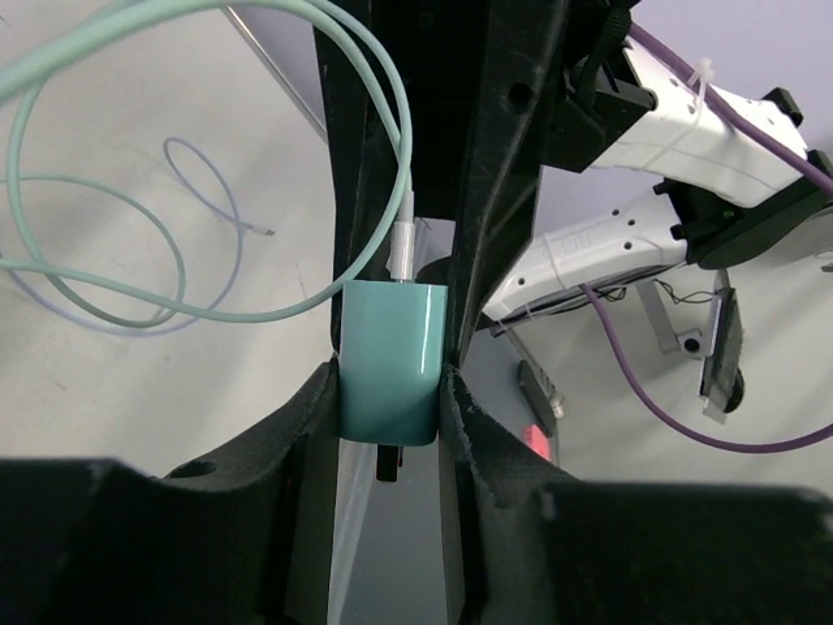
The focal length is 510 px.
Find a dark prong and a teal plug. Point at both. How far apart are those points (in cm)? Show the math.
Dark prong: at (387, 461), depth ≈ 13.5 cm
Teal plug: at (389, 349), depth ≈ 12.8 cm
Difference across the image ≈ 3.0 cm
Depth difference = 13.5 - 12.8 = 0.7 cm
Straight-line distance = √(difference across the image² + depth difference²) = √(3.0² + 0.7²) = 3.1 cm
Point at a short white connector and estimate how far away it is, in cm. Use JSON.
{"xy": [406, 248], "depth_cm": 14.0}
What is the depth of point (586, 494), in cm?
3.3
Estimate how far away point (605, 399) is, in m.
1.069
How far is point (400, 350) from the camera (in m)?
0.128
